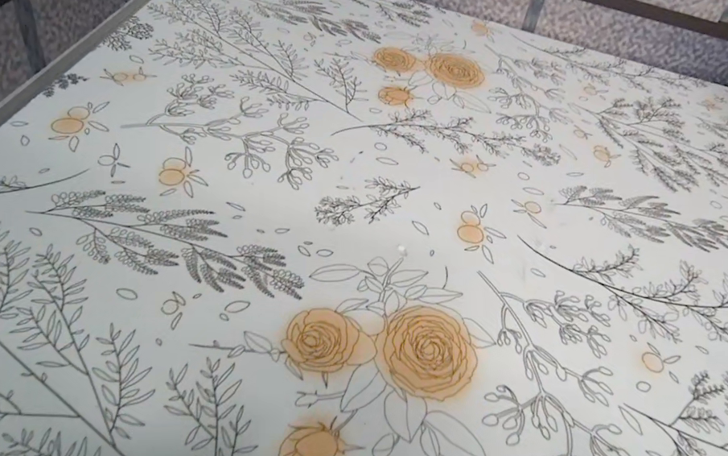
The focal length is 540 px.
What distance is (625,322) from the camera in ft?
0.764

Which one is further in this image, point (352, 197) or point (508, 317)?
point (352, 197)

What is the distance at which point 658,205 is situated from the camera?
0.289 metres

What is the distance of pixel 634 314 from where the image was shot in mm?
236

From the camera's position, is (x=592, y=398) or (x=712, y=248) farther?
(x=712, y=248)

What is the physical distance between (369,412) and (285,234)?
8.4cm

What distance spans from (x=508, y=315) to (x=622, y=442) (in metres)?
0.062

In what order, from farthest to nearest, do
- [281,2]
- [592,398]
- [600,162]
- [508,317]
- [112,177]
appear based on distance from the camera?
[281,2], [600,162], [112,177], [508,317], [592,398]

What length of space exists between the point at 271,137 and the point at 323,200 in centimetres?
4.9

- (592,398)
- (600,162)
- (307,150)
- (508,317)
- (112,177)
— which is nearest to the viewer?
(592,398)

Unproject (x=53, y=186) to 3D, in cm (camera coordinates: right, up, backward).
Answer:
(-13.0, 1.7, -24.5)

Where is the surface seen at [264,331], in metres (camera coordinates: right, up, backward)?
(-0.036, -0.036, -0.210)

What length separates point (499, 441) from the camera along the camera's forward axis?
0.630 feet

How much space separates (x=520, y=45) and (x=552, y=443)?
0.278 metres

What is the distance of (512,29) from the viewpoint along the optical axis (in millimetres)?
396

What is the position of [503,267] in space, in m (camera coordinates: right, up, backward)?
(0.066, -0.017, -0.246)

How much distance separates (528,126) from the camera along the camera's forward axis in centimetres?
32.1

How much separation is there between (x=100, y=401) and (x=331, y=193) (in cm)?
12.3

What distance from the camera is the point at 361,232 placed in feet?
0.815

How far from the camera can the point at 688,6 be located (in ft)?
1.289

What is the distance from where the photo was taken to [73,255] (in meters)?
0.223

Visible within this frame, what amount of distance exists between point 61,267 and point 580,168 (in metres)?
0.256

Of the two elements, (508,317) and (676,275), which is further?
(676,275)
